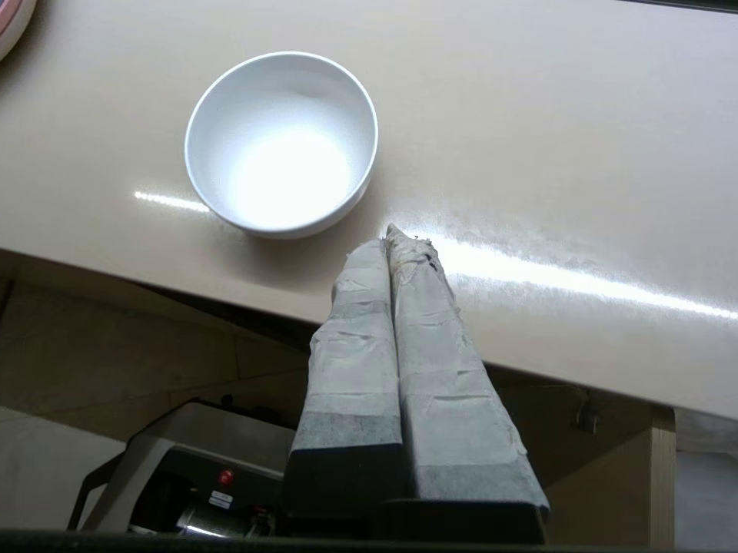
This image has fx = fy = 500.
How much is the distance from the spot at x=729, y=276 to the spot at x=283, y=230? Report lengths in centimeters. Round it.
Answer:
That's roughly 28 cm.
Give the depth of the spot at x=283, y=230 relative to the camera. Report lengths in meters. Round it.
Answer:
Roughly 0.27 m.
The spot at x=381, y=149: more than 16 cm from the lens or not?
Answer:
yes
